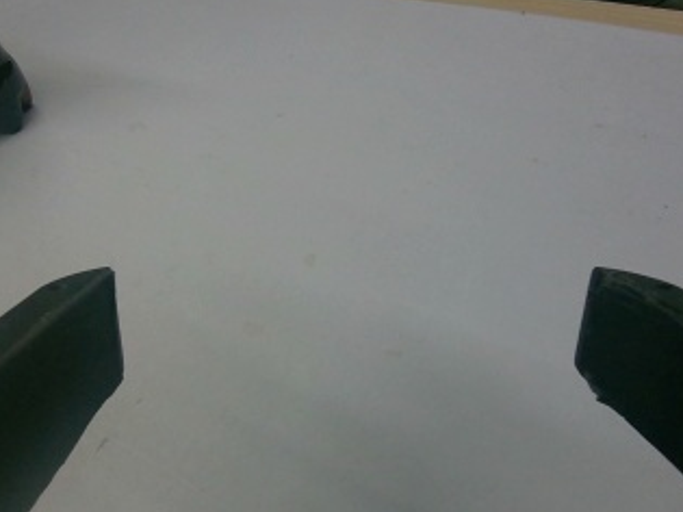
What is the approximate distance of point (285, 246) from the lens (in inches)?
8.63

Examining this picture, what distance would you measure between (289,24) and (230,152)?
0.505 feet

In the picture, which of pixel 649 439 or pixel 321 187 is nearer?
pixel 649 439

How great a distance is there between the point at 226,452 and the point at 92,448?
0.05 meters

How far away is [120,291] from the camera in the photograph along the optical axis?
0.20 metres

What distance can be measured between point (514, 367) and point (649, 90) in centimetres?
20.9

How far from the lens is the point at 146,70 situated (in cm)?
32.3

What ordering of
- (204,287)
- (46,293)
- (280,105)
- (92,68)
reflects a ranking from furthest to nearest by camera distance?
(92,68) → (280,105) → (204,287) → (46,293)

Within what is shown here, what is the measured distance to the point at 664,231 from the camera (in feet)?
0.72

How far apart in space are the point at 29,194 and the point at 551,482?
0.906 feet

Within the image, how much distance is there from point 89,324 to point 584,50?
347 millimetres

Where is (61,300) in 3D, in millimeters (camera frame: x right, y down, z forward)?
(-45, 7, 72)

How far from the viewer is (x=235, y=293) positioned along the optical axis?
0.20m

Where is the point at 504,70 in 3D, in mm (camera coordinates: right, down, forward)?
(103, -118, 307)

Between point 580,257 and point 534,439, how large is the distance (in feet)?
0.28

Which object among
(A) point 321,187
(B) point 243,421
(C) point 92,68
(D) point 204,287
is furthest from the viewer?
(C) point 92,68

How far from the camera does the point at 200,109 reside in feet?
0.95

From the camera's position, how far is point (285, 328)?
0.19 metres

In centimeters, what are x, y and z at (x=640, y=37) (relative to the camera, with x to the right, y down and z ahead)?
(19.8, -14.5, 32.7)

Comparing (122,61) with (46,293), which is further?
(122,61)

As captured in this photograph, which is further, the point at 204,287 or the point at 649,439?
the point at 204,287

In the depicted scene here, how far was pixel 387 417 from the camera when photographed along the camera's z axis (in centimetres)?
17.0

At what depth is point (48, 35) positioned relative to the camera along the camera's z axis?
36.0 cm
